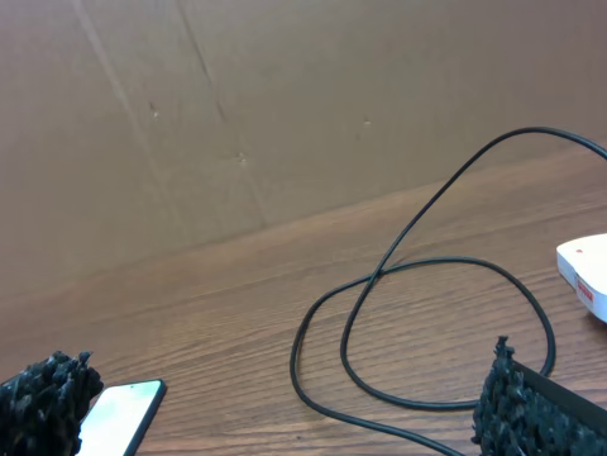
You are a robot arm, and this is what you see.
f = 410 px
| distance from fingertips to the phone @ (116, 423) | 34.6 cm |
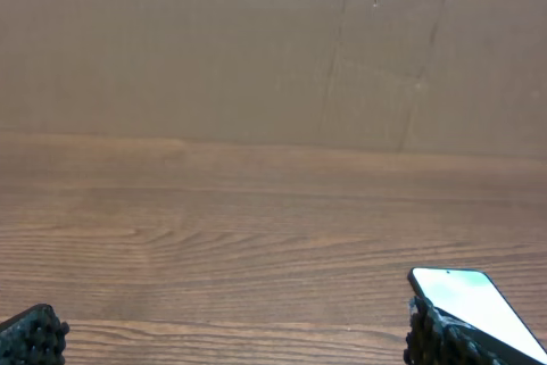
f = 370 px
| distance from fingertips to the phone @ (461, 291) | 32.2 cm |
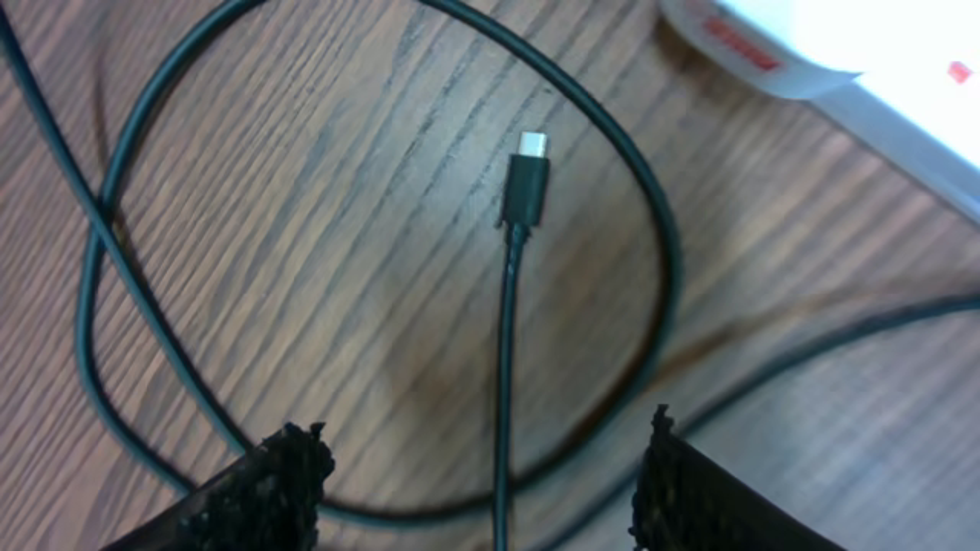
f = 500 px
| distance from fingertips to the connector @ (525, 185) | 8.1 cm |
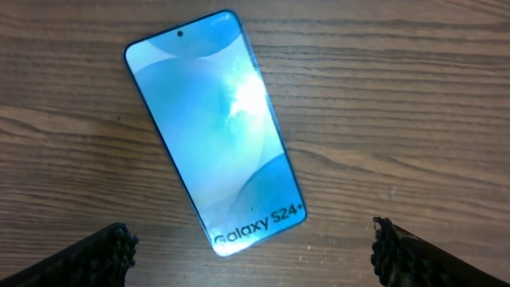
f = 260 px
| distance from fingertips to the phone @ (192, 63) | 11.3 cm |
